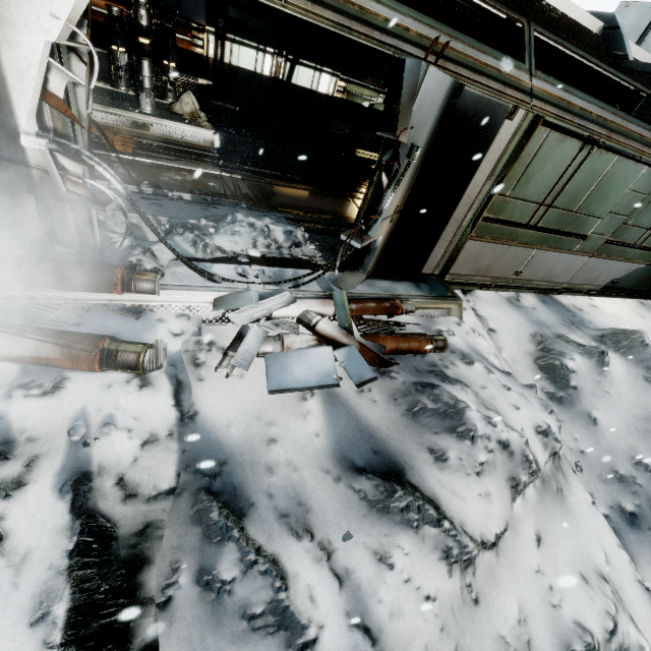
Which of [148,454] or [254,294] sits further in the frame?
[254,294]

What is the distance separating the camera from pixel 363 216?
432cm

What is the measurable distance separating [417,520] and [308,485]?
96 centimetres

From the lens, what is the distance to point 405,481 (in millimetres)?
3020

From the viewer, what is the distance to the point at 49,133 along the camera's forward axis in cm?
276

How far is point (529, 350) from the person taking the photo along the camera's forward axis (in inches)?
227

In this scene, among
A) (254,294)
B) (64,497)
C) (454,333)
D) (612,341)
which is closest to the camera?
(64,497)

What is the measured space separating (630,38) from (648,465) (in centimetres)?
1617

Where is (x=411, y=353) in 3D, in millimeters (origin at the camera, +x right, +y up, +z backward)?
(1165, -379, -4410)

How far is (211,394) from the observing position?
337cm

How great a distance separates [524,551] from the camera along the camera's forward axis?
3.19m

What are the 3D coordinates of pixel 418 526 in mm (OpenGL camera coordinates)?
(773, -1668, -2703)

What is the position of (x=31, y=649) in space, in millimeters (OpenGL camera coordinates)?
(-1446, -1591, -1599)

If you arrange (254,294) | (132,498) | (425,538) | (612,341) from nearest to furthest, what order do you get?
(132,498)
(425,538)
(254,294)
(612,341)

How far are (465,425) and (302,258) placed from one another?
3.30 meters

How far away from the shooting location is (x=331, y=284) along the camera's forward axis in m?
4.86

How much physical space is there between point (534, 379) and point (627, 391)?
5.06ft

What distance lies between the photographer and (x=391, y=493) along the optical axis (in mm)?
2854

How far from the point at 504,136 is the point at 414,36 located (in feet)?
6.04

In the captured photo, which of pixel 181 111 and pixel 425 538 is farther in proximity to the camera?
pixel 181 111

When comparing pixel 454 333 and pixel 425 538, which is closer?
pixel 425 538

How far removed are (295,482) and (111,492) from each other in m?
1.42

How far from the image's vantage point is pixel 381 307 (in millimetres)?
4785
